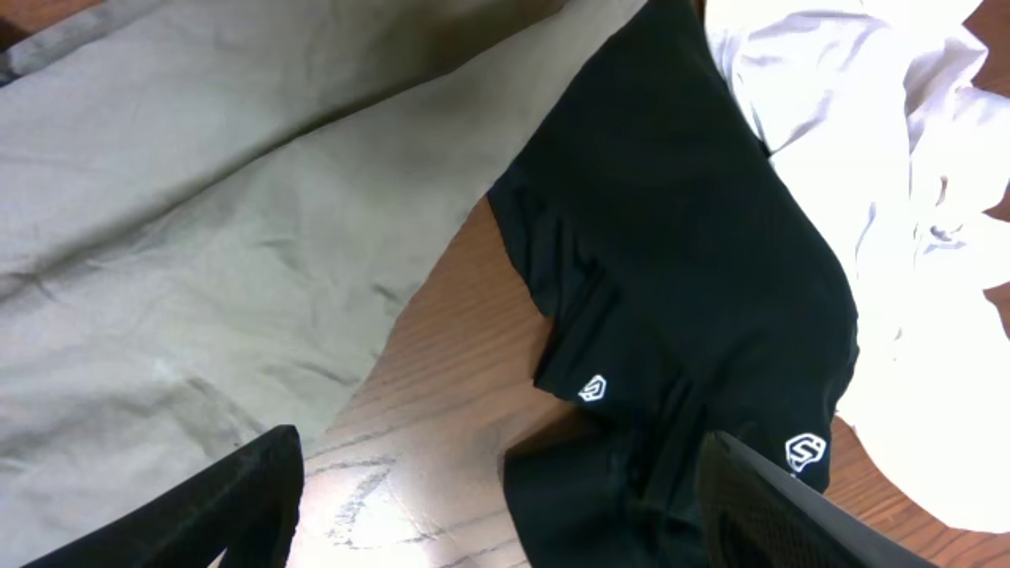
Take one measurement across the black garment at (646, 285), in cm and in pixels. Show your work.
Actual span ~ 16.8 cm
Opposite edges: (530, 292), (843, 274)
Apparent span = sqrt((843 - 530)**2 + (292 - 274)**2) = 314 px
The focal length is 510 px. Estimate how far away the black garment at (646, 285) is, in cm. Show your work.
Distance from the camera = focal length * actual span / apparent span = 510 * 16.8 / 314 = 27.3 cm
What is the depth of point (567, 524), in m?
0.30
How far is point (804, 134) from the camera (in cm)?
29.3
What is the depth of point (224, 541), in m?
0.07
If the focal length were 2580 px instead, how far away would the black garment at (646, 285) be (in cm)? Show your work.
Distance from the camera = focal length * actual span / apparent span = 2580 * 16.8 / 314 = 138.0 cm
